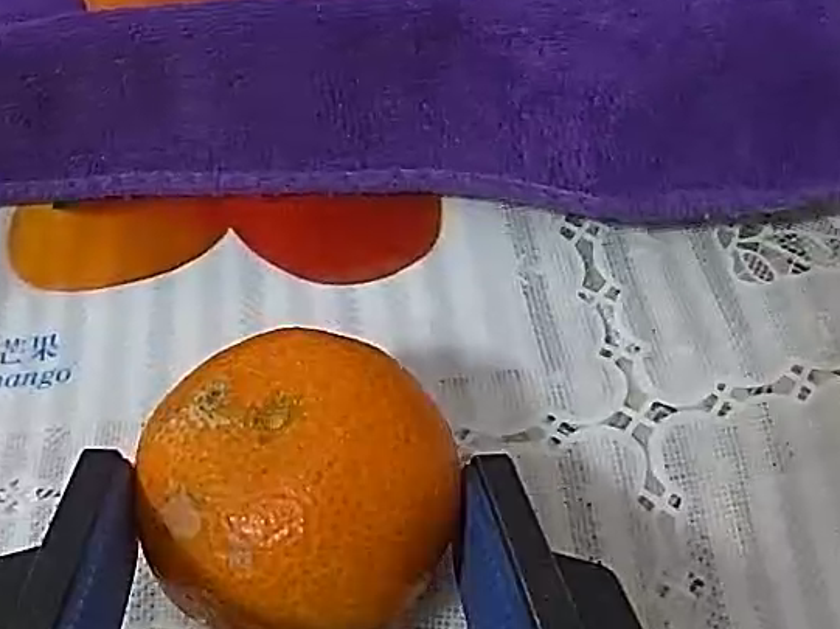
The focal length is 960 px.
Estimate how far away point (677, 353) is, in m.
0.141
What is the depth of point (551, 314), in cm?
15.1
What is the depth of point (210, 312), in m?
0.163
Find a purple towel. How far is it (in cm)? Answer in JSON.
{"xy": [696, 72], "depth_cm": 14.0}
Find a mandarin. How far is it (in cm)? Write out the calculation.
Pixel: (298, 471)
Edges: (137, 487), (458, 487)
Apparent span = 458 - 137 = 321 px
Physical span: about 3.7 cm
Depth = focal length * physical span / apparent span = 960 * 3.7 / 321 = 11.1 cm
